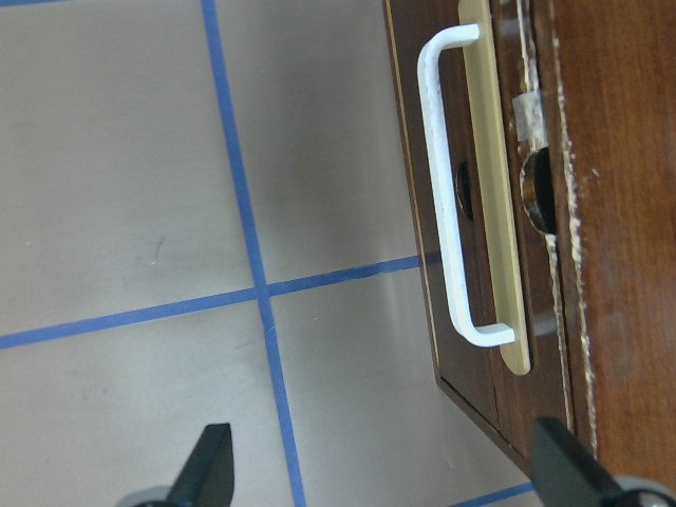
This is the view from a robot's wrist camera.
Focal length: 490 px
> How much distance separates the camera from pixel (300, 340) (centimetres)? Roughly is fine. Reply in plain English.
From the lens, pixel (300, 340) is about 41 cm away.
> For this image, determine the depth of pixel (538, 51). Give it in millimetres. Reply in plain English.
The distance between the lens and pixel (538, 51) is 201 mm.
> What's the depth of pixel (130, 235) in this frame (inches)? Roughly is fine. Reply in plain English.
From the lens, pixel (130, 235) is about 15 in away.
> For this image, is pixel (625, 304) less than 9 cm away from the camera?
No.
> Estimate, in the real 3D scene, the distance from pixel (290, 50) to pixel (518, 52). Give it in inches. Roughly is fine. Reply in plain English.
From pixel (290, 50) to pixel (518, 52) it is 8 in.
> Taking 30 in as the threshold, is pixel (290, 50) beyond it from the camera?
No.
